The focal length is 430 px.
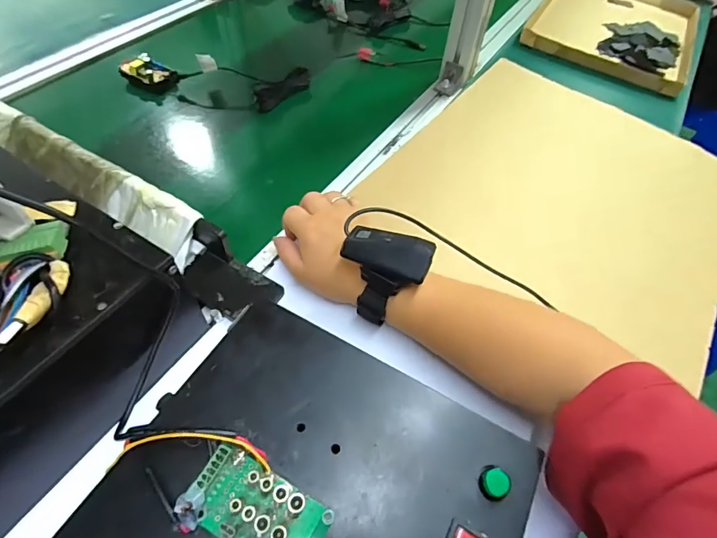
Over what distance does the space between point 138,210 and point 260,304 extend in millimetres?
162

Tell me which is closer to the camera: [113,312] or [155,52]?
[113,312]

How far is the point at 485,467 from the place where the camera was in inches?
10.70

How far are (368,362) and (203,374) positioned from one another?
4.42 inches

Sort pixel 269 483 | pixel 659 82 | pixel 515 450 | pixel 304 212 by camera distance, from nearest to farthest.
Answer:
pixel 269 483, pixel 515 450, pixel 304 212, pixel 659 82

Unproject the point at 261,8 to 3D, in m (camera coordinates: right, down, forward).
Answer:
(-0.177, -0.481, 0.771)

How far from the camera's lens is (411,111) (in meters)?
0.580

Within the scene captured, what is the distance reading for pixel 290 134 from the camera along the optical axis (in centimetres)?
59.4

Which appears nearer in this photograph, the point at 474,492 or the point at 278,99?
the point at 474,492

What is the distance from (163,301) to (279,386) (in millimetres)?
98

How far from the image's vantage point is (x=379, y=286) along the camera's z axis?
0.346 m

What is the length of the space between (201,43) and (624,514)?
2.846 ft

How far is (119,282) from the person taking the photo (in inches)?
10.87

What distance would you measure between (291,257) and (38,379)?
19.9 centimetres

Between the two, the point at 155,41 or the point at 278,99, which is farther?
the point at 155,41

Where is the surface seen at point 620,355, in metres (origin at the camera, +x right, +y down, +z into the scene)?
(0.181, 0.059, 0.290)

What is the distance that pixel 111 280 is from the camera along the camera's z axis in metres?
0.275

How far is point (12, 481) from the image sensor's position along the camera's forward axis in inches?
10.78

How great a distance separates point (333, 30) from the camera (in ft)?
2.386

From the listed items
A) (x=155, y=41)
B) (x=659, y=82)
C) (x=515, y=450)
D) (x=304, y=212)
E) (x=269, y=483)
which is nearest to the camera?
(x=269, y=483)

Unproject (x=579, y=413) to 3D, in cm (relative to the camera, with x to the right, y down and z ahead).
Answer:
(13.5, 8.7, 26.0)

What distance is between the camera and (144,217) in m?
0.396

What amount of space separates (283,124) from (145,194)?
0.257 meters
